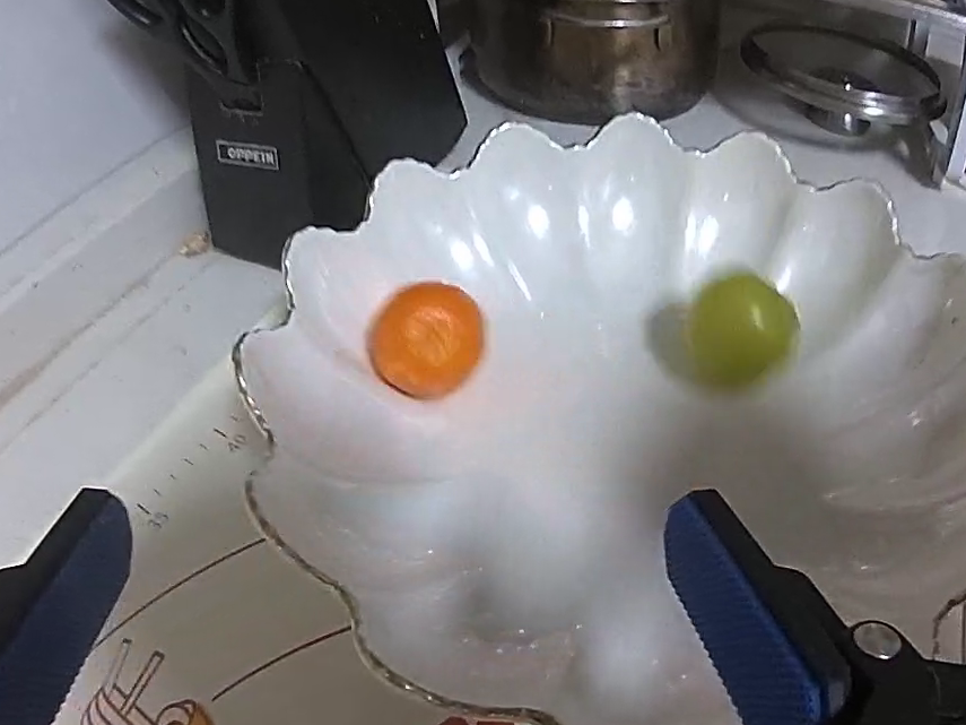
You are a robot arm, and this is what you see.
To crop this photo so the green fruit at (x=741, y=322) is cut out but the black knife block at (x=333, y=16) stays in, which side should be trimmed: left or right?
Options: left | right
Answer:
right
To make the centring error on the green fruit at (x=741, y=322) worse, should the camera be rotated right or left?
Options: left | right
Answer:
left
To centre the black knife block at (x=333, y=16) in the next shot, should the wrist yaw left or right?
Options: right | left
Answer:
left
